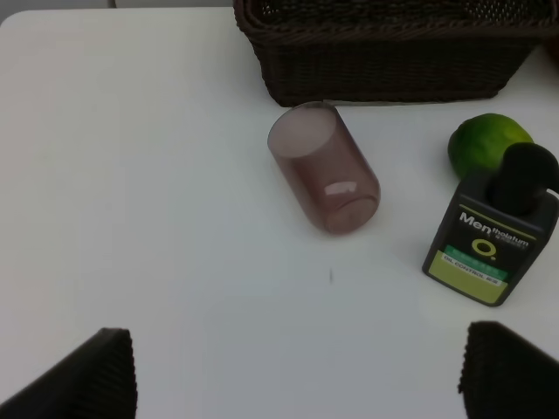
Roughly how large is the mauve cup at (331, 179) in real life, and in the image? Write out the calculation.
True size ≈ 11.1 cm
Edge pixels: (290, 110), (359, 226)
Size in pixels = √((359 − 290)² + (226 − 110)²) = 135 px
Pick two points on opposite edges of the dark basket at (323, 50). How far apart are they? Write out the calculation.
True size ≈ 24.5 cm
Edge pixels: (255, 53), (529, 53)
Size in pixels = 529 − 255 = 274 px
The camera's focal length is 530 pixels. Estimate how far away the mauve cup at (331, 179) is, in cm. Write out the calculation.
Distance = focal length × true size ÷ size in pixels = 530 × 11.1 ÷ 135 = 43.6 cm
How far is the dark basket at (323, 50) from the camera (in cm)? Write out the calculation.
Distance = focal length × true size ÷ size in pixels = 530 × 24.5 ÷ 274 = 47.4 cm
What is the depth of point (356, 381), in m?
0.372
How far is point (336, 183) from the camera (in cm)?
40.1
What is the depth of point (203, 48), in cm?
58.4
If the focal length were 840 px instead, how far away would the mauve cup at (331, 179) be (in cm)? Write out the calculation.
Distance = focal length × true size ÷ size in pixels = 840 × 11.1 ÷ 135 = 69.1 cm
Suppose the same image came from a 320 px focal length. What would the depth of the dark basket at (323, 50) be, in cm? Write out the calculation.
Distance = focal length × true size ÷ size in pixels = 320 × 24.5 ÷ 274 = 28.6 cm
